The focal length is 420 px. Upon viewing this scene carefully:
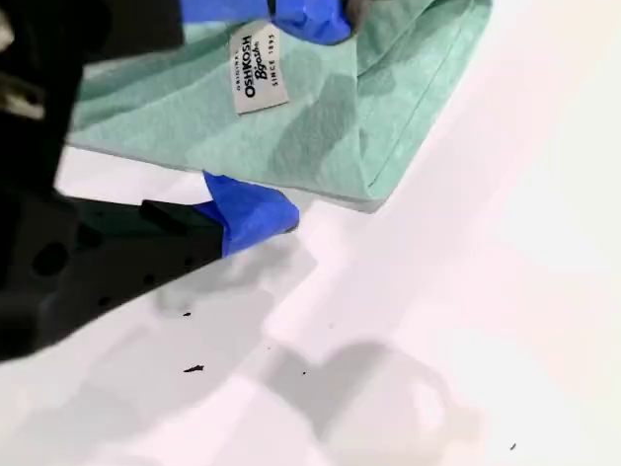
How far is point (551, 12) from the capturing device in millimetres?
108

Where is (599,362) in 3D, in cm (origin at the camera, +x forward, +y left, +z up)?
(9.8, -6.7, -3.3)

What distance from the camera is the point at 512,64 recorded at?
0.11 meters

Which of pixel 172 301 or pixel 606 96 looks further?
pixel 172 301

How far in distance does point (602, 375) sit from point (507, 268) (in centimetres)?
3.3

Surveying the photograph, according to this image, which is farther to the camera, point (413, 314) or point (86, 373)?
point (86, 373)

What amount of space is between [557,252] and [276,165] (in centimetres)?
8.2

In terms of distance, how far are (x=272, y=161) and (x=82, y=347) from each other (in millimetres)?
106

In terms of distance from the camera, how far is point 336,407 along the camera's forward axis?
124 mm

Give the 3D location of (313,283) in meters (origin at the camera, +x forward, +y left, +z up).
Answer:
(0.129, -0.001, -0.017)

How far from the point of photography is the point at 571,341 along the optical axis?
0.10 meters

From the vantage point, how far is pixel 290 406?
12.9 centimetres

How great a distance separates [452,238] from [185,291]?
91 mm

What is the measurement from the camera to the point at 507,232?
10.8cm

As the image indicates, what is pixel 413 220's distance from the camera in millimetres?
118

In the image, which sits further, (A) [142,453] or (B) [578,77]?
(A) [142,453]

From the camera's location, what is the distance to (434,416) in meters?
0.11

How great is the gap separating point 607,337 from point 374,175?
71 millimetres

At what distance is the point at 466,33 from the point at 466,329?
8.8 centimetres

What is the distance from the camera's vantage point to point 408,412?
0.12 m

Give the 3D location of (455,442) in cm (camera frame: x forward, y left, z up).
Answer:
(11.0, -3.7, -5.9)
